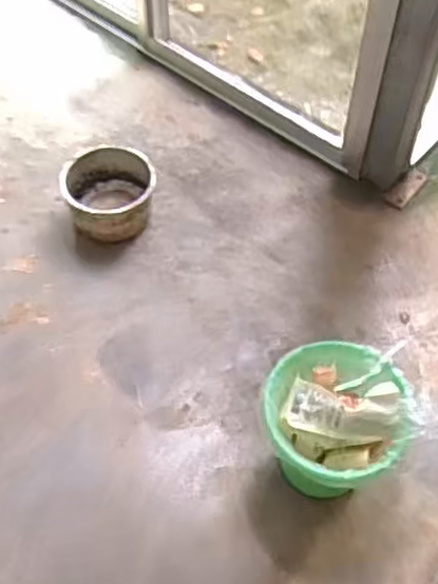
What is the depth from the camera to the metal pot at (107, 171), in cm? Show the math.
Edges: (58, 183), (157, 183)
Real size parallel to the image plane ≈ 23.0 cm
Apparent size = 157 − 58 = 99 px
Focal length ≈ 740 px
Distance from the camera = focal length × real size ÷ apparent size = 740 × 23.0 ÷ 99 = 171.9 cm
